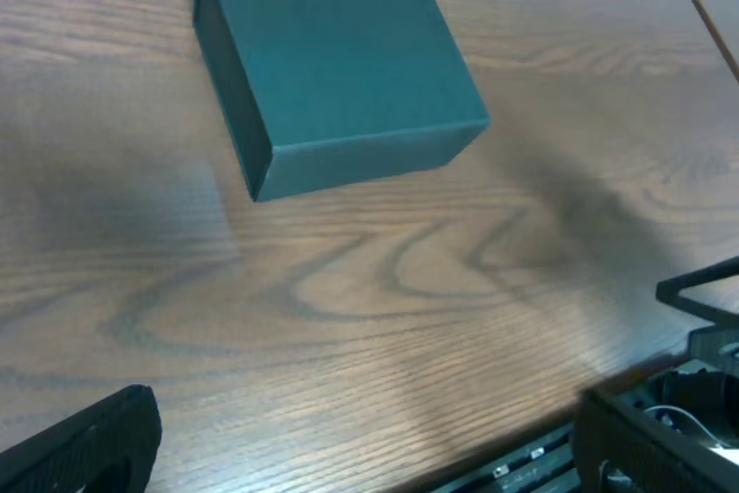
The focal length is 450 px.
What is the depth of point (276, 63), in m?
0.321
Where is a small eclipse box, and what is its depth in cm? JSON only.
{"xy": [351, 103], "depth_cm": 33.6}
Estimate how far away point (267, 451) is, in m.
0.315
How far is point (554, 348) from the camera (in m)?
0.440
